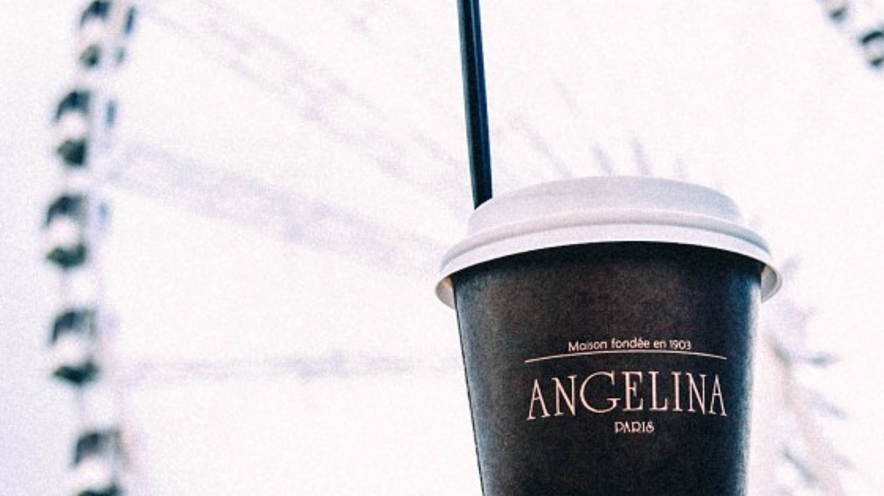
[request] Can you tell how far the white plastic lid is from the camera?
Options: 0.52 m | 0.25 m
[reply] 0.52 m
